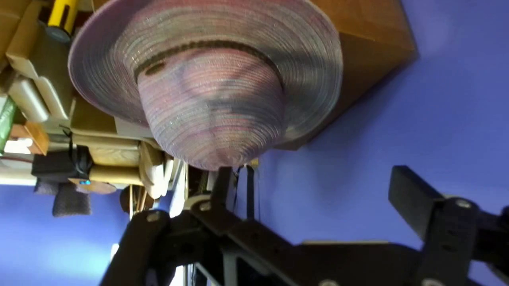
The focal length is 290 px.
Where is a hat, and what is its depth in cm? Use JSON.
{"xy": [216, 70], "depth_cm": 33.7}
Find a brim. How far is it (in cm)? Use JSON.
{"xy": [135, 28], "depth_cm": 32.0}
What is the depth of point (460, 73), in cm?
37.9
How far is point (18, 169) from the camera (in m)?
4.220
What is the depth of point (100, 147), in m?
2.883
